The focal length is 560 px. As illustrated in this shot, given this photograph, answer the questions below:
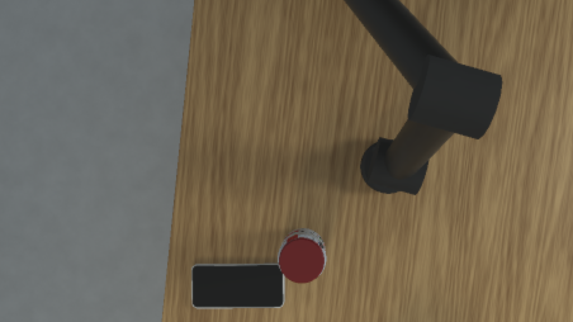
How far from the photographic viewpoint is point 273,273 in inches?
36.01

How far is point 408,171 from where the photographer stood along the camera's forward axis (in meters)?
0.723

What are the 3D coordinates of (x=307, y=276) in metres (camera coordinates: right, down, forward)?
(0.031, 0.170, 0.802)

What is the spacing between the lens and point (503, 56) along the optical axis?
2.984 feet

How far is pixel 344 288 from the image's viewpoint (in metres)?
0.916

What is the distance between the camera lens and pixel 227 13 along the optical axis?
0.935 meters

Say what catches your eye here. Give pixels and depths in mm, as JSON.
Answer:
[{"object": "jar", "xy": [302, 255], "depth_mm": 803}]

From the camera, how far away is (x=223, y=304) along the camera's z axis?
0.918 m

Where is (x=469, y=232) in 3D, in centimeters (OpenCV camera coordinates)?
(30.6, 12.0, 90.7)

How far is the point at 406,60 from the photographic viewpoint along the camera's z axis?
1.916 ft

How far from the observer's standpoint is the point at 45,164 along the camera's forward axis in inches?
68.25
